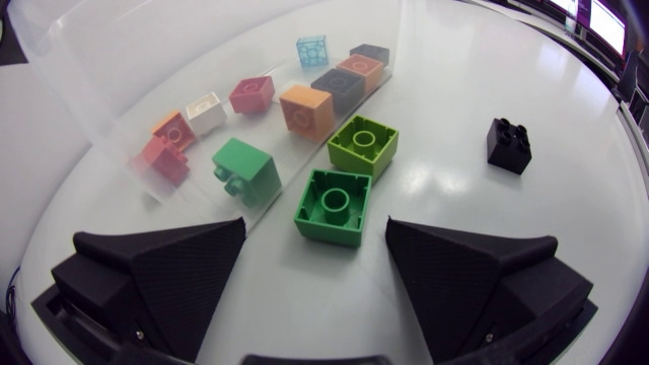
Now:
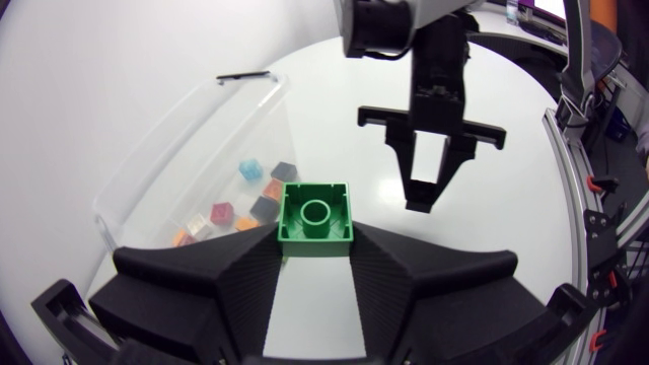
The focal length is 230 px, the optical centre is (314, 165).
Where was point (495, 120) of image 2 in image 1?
[584, 92]
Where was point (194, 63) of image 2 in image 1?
out of view
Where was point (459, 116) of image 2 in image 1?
out of view
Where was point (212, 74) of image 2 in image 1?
out of view
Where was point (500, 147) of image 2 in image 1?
out of view
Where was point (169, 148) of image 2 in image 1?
out of view
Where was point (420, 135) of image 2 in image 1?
[527, 73]
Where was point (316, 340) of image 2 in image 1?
out of view
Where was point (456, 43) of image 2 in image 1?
out of view
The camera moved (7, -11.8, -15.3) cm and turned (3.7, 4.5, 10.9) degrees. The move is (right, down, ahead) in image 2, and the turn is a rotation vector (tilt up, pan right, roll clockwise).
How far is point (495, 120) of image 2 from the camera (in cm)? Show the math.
Same point in image 1: (584, 92)
Lens distortion: too large to triangulate
Depth by eye ≈ 36.9 cm
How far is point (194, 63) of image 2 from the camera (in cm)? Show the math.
Same point in image 1: out of view, so can't triangulate
Depth by eye ≈ 54.0 cm
